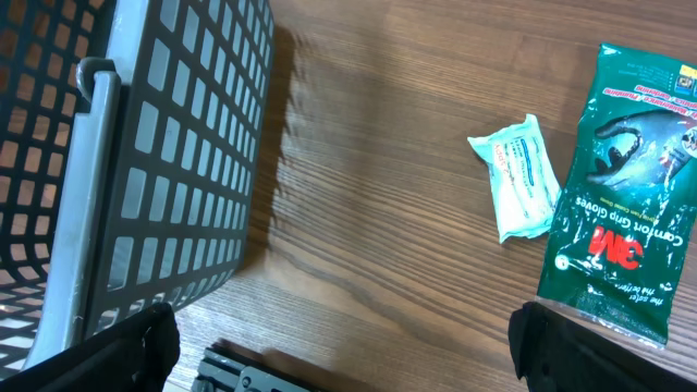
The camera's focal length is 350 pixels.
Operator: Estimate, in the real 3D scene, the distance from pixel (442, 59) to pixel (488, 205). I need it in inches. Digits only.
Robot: 7.2
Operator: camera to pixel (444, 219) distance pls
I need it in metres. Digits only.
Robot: 0.397
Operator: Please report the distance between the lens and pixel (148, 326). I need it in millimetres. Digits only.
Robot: 82
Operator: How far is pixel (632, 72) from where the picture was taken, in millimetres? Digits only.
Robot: 371
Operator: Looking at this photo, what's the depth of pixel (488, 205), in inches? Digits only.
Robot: 15.5
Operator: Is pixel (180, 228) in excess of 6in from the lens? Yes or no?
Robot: Yes.
